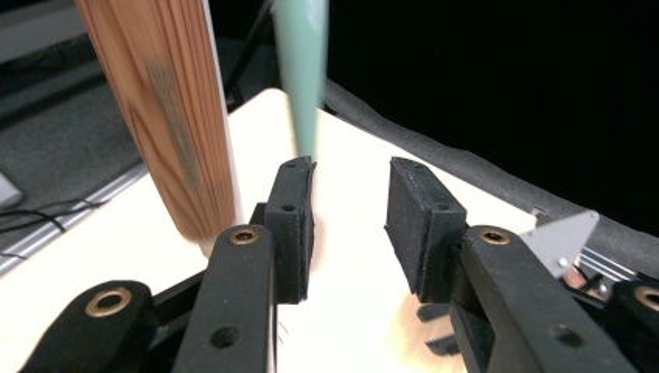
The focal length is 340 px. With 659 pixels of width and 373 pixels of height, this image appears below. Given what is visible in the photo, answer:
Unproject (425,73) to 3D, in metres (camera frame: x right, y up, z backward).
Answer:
(0.370, 0.437, -1.301)

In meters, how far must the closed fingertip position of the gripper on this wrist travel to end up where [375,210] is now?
0.404

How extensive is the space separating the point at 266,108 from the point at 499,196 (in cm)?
110.2

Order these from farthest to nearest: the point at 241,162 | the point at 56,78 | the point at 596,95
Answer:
the point at 56,78
the point at 596,95
the point at 241,162

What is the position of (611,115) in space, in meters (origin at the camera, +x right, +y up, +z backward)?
(0.897, 0.226, -1.063)

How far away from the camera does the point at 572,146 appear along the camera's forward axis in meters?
1.191

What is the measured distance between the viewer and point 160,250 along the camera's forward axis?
43.7 cm

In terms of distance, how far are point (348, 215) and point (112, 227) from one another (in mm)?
325

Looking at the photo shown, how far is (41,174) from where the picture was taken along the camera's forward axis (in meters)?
1.236

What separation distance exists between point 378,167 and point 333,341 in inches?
11.48

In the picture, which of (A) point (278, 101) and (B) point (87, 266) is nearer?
(B) point (87, 266)

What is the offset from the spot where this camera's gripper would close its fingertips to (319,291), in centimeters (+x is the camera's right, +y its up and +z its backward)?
(-2.2, -12.1, -30.0)

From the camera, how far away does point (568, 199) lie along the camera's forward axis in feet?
4.411

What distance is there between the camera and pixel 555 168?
1.283 metres

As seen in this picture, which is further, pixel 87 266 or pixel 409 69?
pixel 409 69

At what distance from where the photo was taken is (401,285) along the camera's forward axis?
44.0 cm

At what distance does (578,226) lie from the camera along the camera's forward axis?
0.278 meters

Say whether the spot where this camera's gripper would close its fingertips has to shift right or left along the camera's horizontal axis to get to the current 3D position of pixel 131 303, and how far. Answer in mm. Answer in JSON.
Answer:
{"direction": "left", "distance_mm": 44}

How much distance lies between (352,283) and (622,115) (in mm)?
1136

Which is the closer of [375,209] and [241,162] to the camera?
[375,209]

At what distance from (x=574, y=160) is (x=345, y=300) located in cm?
121.3

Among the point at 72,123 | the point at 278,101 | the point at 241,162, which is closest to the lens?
the point at 241,162

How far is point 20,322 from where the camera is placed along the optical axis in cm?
36.9

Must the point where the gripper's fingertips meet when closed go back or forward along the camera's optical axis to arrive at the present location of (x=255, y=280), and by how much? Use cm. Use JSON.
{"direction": "back", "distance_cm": 5.2}

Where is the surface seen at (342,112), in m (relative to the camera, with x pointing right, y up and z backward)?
(0.065, 0.365, -1.662)

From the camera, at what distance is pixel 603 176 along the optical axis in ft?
3.966

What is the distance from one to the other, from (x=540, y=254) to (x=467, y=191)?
28.4cm
